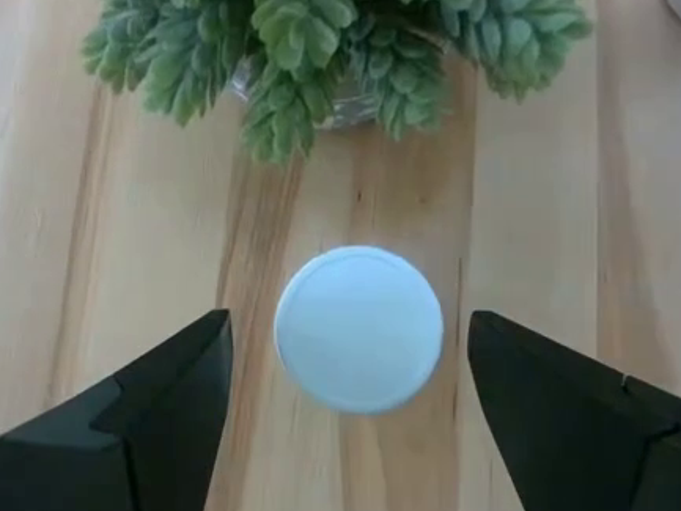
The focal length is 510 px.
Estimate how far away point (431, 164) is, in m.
0.19
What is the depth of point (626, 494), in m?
0.06
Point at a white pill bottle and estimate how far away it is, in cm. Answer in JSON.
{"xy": [360, 329], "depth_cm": 11.0}
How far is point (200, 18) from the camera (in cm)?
10.4
